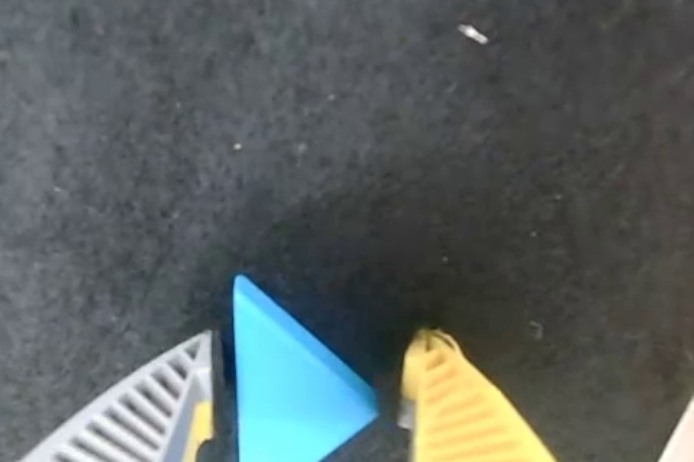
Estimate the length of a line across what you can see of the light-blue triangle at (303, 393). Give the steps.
Real size ≈ 2.4 cm
Endpoints: (236, 396), (375, 391)
Size in pixels = √((375 − 236)² + (396 − 391)²) = 139 px
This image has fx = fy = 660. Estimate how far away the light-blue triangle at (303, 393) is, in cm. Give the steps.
Distance = focal length × real size ÷ size in pixels = 660 × 2.4 ÷ 139 = 11.4 cm
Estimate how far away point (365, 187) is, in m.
0.103
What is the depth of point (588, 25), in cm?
9.3
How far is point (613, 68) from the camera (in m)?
0.096
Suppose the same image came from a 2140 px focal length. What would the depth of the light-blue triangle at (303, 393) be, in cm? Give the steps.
Distance = focal length × real size ÷ size in pixels = 2140 × 2.4 ÷ 139 = 36.9 cm
